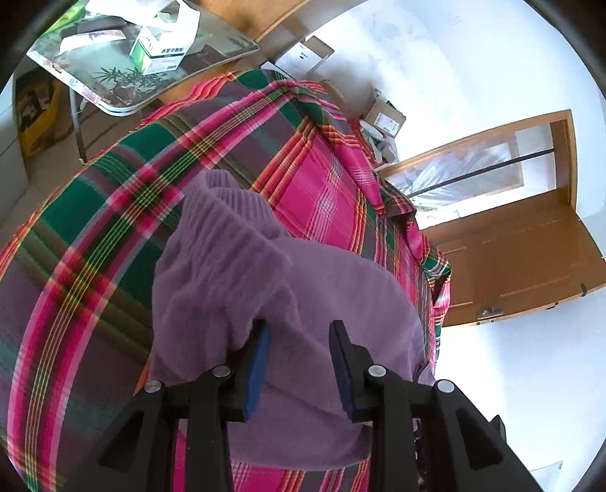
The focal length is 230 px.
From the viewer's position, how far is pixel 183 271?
95mm

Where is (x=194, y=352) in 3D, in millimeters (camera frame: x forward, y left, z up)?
(92, 47, -39)

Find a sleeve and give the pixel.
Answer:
(227, 212)

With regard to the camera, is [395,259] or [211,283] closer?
[211,283]

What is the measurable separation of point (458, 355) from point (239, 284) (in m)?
1.849

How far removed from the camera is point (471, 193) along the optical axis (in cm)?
159.0

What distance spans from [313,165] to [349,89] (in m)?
1.176

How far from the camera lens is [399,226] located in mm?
479

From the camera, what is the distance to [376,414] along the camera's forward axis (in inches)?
2.47

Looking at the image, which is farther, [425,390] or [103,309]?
[103,309]

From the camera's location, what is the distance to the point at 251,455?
124mm

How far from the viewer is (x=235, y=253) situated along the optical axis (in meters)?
0.094

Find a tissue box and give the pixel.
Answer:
(163, 45)

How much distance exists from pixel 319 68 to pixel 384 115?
46.3cm

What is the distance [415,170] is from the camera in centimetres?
161.0

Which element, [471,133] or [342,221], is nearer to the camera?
[342,221]

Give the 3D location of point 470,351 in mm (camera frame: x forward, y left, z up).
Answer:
(1289, -1253, -636)

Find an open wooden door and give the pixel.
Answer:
(522,257)

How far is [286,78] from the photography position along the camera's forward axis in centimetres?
26.5

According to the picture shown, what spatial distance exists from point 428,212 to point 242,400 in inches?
90.49
